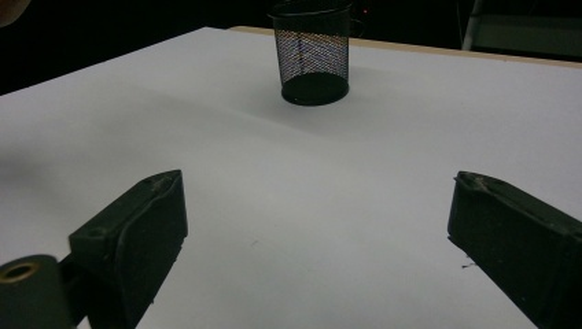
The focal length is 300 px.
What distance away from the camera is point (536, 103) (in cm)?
29.5

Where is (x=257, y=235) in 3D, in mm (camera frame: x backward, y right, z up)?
(-204, -23, -49)

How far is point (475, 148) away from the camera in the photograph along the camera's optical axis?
25.0 cm

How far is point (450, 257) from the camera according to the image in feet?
0.578

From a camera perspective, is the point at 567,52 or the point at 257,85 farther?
the point at 567,52

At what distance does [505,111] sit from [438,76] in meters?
0.099

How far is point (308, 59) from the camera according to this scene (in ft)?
1.008

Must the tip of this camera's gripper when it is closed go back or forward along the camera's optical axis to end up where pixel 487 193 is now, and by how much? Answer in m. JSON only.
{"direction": "back", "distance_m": 0.038}

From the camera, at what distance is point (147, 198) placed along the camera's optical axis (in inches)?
2.67

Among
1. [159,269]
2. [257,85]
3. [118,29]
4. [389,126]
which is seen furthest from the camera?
[118,29]

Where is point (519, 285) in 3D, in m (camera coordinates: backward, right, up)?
(-0.070, 0.054, -0.029)

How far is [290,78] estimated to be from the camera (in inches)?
13.08

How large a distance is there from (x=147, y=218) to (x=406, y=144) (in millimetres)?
243

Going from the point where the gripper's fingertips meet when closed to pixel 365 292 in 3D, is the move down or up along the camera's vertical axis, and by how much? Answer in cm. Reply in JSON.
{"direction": "down", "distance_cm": 6.5}

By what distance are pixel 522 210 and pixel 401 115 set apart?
252mm

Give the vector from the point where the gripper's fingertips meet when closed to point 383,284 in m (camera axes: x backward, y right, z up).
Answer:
(-0.055, 0.043, -0.061)

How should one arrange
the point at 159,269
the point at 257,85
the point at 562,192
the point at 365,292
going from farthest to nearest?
1. the point at 257,85
2. the point at 562,192
3. the point at 365,292
4. the point at 159,269

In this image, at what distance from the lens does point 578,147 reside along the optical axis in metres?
0.238

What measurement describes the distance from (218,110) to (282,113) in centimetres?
7.9

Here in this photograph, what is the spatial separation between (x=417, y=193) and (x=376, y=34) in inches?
80.02

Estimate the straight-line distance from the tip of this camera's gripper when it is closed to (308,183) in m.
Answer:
0.128

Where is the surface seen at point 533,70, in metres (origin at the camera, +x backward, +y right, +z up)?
(-0.349, 0.286, 0.110)

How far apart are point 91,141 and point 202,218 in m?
0.201

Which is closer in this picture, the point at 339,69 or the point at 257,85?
the point at 339,69

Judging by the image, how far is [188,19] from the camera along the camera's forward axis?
1488 mm

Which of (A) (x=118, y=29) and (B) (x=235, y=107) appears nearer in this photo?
(B) (x=235, y=107)

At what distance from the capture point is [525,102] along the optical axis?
29.8 centimetres
